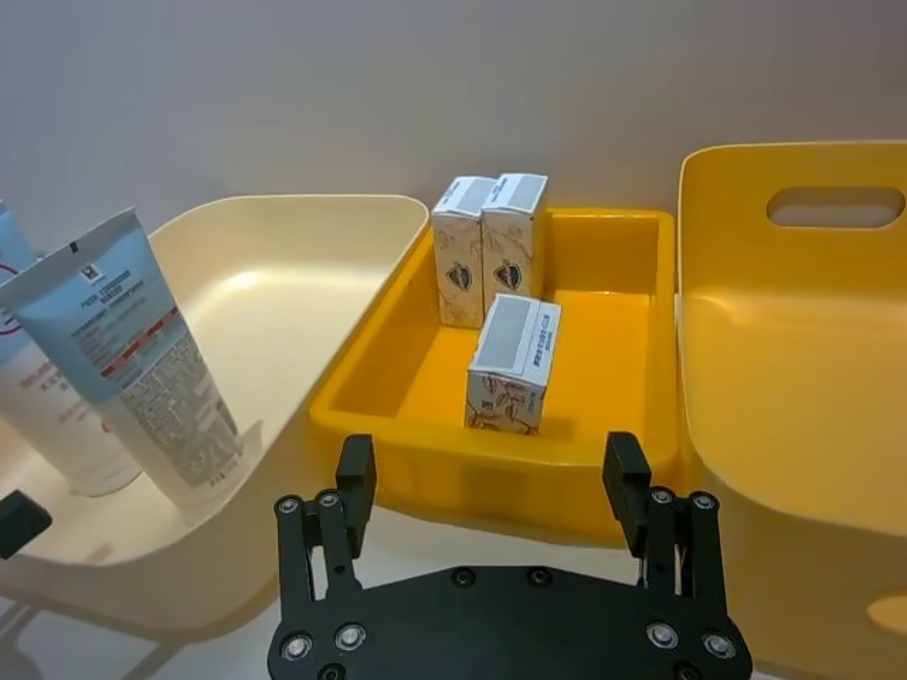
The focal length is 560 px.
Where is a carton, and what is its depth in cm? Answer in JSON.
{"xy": [515, 353], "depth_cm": 25.0}
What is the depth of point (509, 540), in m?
0.296
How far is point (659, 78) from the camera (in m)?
0.362
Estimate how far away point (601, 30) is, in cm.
35.4
